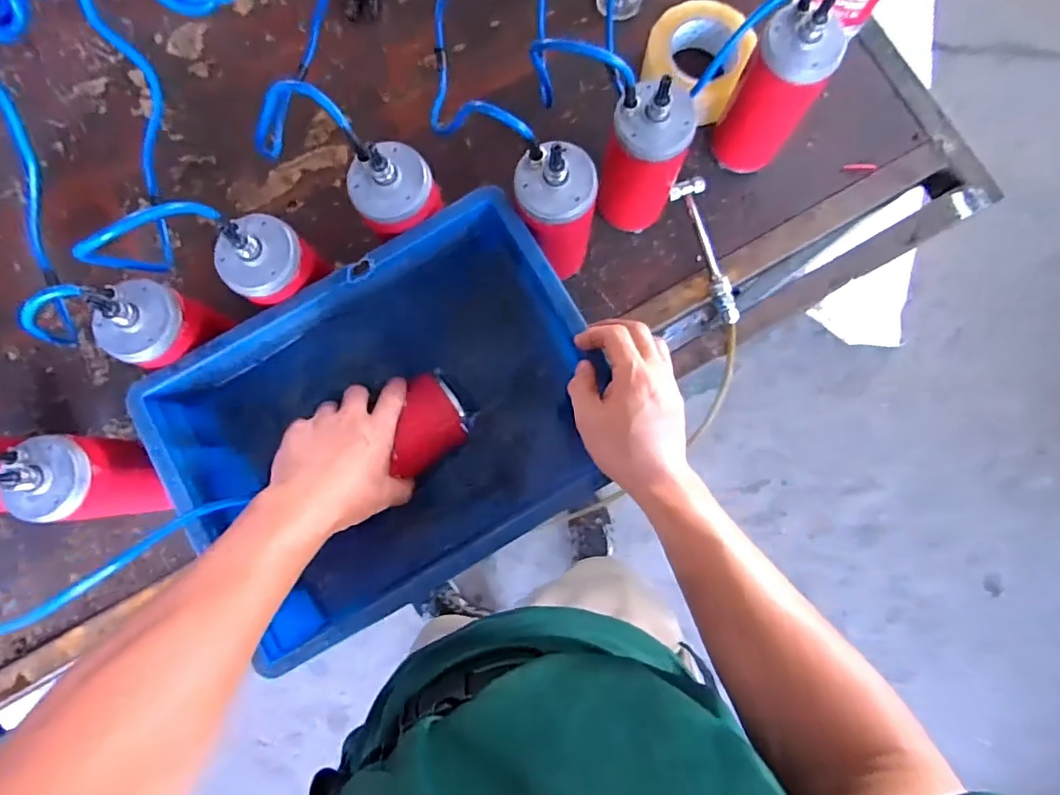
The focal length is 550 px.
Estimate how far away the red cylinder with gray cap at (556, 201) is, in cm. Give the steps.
Edges: (560, 140), (560, 279)
Physical span ≈ 14.2 cm
Span in pixels = 279 - 140 = 139 px
Distance from the camera = focal length · physical span / span in pixels = 550 · 14.2 / 139 = 56.2 cm
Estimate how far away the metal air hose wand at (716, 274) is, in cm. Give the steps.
Edges: (685, 179), (722, 324)
Physical span ≈ 17.5 cm
Span in pixels = √((722 - 685)² + (324 - 179)²) = 150 px
Distance from the camera = focal length · physical span / span in pixels = 550 · 17.5 / 150 = 64.2 cm
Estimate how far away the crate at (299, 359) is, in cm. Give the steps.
Edges: (176, 510), (564, 289)
Physical span ≈ 44.9 cm
Span in pixels = √((564 - 176)² + (510 - 289)²) = 447 px
Distance from the camera = focal length · physical span / span in pixels = 550 · 44.9 / 447 = 55.2 cm
